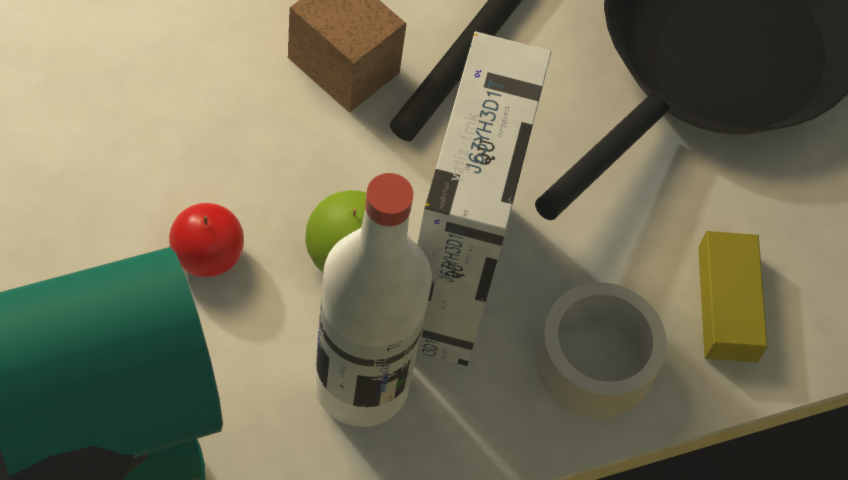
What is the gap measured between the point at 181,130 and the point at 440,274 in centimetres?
32.2

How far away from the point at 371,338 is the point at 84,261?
31.0 cm

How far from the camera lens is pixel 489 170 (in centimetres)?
114.9

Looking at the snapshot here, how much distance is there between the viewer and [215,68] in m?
1.442

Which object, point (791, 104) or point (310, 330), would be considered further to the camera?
point (791, 104)

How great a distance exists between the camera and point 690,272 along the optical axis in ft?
4.557

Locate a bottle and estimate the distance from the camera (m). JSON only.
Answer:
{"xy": [372, 310], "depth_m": 1.124}

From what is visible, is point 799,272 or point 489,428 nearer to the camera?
point 489,428

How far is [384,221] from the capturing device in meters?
1.052

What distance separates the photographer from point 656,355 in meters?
1.295

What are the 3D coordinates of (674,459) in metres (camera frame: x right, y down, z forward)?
(0.336, 0.295, 2.209)

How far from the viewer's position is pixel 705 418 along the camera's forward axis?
4.349 feet

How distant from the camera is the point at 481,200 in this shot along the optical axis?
1.137 meters

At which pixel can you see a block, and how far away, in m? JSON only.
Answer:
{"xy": [732, 297], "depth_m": 1.345}

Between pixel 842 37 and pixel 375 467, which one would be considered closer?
pixel 375 467

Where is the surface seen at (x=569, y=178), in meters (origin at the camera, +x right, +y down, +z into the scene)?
(0.118, -0.050, 1.340)

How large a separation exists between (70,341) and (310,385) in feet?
1.498

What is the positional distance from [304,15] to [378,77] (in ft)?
0.289

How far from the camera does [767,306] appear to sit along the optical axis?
1.380 meters
